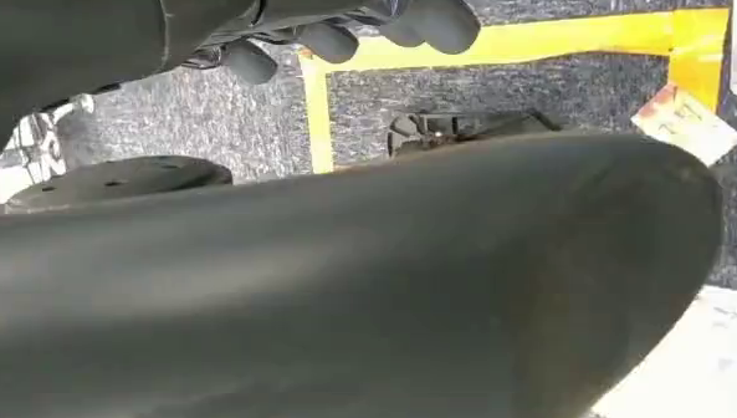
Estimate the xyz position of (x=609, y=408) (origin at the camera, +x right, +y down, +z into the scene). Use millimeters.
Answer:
(305, 253, 713)

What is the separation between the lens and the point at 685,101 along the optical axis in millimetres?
554

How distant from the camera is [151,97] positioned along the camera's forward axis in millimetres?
1122

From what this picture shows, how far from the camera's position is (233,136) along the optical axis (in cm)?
99.9

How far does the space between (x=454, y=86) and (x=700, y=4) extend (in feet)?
0.91

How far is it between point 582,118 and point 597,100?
0.03 metres

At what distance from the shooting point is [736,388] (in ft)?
2.03

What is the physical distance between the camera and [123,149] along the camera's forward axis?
1.25 metres

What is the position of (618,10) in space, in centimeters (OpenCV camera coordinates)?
(26.1, -20.8, 56.3)

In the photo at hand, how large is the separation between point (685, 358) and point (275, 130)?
26.56 inches

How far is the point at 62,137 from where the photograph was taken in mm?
1410

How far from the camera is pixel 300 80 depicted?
0.86m

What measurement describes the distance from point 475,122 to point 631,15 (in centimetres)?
21.0

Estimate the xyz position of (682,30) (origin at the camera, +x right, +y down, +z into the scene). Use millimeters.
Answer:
(310, -177, 536)

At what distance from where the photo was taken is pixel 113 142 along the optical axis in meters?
1.27

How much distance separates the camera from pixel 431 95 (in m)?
0.72
